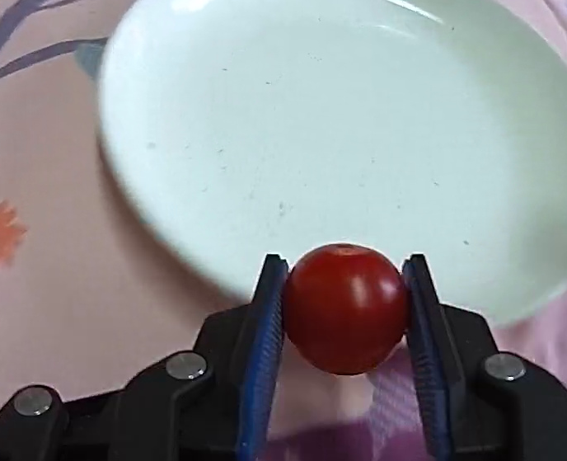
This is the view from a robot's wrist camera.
What's the length of the vector from the white plate at (350,115) to the red tomato at (345,319)? Give it in cm.
Answer: 16.5 centimeters
how far away is the point at (152,4) from the camera in this shot
Give it in cm.
Answer: 23.2 centimeters
What's the camera's distance to the red tomato at (345,319)? Give it in cm.
Answer: 10.5 centimeters
From the camera, how far is the white plate at (350,115)? Give it in cm.
Answer: 24.9 centimeters
